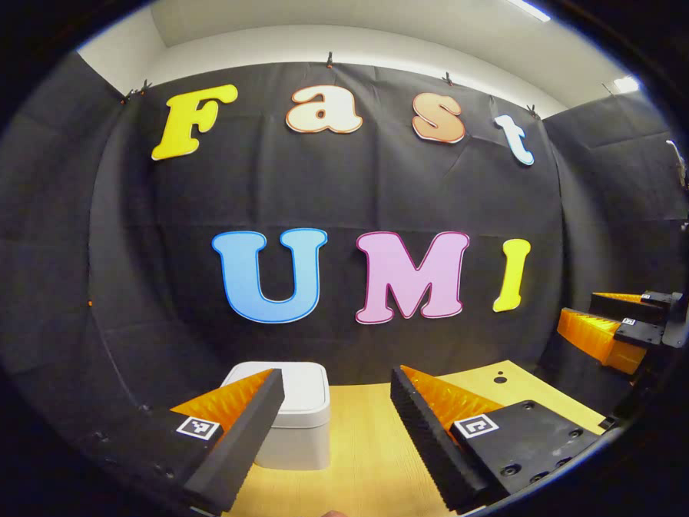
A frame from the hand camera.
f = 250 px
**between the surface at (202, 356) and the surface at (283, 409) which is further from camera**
The surface at (202, 356).

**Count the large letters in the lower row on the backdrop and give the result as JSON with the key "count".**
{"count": 3}

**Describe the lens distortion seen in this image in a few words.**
Strong fisheye distortion with dark corners

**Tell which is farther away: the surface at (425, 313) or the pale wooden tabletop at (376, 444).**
The surface at (425, 313).

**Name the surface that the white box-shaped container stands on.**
A pale wooden tabletop

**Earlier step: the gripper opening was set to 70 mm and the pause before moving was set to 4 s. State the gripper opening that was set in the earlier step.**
The gripper opening was set to 70 mm.

